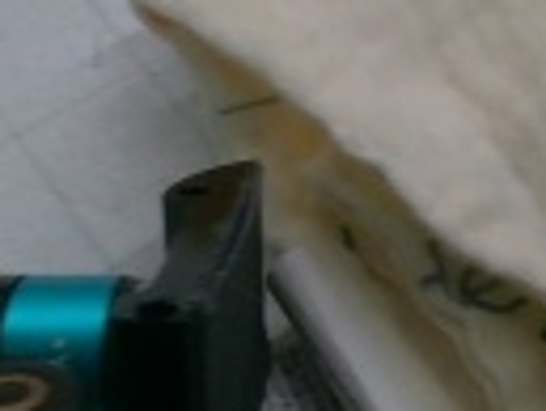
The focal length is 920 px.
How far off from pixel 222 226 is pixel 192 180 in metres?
0.012

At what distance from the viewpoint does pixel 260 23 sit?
0.106 m

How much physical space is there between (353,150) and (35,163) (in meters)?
0.047

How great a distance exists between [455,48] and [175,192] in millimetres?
43

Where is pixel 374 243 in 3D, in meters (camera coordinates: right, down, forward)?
(0.011, 0.004, 0.095)

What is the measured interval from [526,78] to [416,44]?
0.047 ft

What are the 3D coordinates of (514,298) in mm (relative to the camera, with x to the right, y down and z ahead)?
(24, 9, 91)

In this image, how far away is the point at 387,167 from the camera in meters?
0.093

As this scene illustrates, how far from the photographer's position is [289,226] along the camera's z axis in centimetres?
9.8

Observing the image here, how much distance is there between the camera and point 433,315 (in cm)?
9.2

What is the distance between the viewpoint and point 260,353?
8.8 centimetres

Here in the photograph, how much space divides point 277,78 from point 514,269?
3.3cm

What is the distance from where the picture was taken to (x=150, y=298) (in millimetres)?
70

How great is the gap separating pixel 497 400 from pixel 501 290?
11 mm

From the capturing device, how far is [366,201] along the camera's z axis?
0.311ft

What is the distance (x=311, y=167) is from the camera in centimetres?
9.8

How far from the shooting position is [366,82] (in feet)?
0.333

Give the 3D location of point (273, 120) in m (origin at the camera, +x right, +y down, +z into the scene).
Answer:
(0.000, -0.010, 0.103)

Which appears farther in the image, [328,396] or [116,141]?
[116,141]
